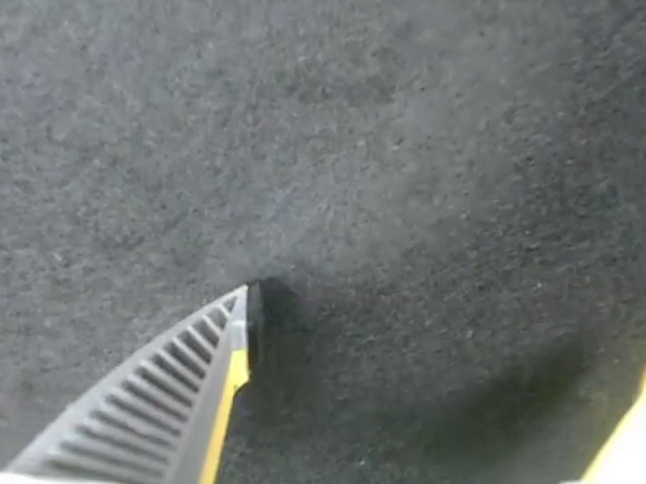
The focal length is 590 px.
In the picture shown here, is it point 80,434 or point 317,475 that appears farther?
point 317,475

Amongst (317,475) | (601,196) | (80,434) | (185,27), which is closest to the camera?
(80,434)

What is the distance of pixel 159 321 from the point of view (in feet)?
0.43

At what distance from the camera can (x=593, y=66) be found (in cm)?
11.6

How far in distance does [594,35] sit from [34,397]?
142 millimetres

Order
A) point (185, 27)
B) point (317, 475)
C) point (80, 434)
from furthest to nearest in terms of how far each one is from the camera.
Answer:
point (317, 475) → point (185, 27) → point (80, 434)

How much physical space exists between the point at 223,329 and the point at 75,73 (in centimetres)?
5.7

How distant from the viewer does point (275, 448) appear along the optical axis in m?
0.14

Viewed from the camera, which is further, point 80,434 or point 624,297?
point 624,297

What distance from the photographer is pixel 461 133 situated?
0.391 ft

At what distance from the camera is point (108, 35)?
0.349 feet

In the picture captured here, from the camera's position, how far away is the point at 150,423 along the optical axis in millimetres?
89

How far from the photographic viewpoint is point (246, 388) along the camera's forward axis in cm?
13.9

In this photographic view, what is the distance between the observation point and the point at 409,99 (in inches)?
4.55

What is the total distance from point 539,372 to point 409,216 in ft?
0.17

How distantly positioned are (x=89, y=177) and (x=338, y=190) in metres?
0.05

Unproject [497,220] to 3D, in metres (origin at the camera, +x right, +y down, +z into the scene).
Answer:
(0.037, -0.005, 0.127)

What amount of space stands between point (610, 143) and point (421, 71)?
4.2 cm

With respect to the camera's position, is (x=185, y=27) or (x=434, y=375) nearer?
(x=185, y=27)

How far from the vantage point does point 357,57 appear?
4.40 inches

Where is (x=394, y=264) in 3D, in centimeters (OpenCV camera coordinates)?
(1.5, 0.5, 12.9)

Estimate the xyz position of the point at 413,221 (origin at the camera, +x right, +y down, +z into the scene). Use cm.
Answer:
(1.9, -0.4, 12.6)

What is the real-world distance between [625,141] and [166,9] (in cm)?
9.4
